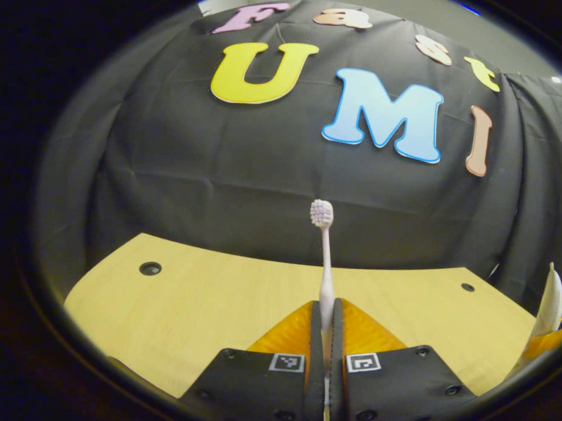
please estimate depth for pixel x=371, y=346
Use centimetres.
Approximately 6.2 cm
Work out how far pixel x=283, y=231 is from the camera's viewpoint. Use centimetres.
Approximately 57.1 cm
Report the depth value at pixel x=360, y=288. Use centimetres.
Approximately 41.0 cm
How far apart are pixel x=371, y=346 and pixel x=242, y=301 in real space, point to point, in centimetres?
Approximately 32.3 cm
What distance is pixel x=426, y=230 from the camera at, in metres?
Approximately 0.541 m
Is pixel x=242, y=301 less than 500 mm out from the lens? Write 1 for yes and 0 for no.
1
